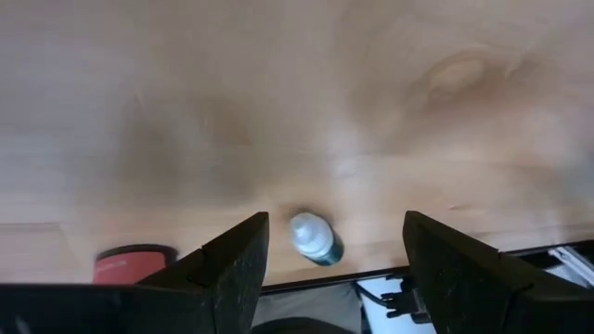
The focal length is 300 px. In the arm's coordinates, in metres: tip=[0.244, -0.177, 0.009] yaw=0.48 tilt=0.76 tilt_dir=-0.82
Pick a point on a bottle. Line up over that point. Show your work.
Bottle: pixel (316, 240)
Going straight down, the gripper lands at: (316, 188)
Error right in the picture ~ -0.003 m
Error up in the picture ~ -0.020 m
Picture right, in the arm's axes = (cos(yaw), sin(yaw)) = (cos(0.48), sin(0.48)) = (0.887, 0.462)
Picture up, in the arm's axes = (-sin(yaw), cos(yaw)) = (-0.462, 0.887)
Move = error right * picture right + error up * picture up = -0.003 * (0.887, 0.462) + (-0.020) * (-0.462, 0.887) = (0.007, -0.019) m
Goal = tip + move = (0.244, -0.177) + (0.007, -0.019) = (0.251, -0.196) m
Distance to move = sqrt(0.007**2 + (-0.019)**2) = 0.02025 m
Lined up before the move (within 0.02 m)? 0.02025 >= 0.02, so no
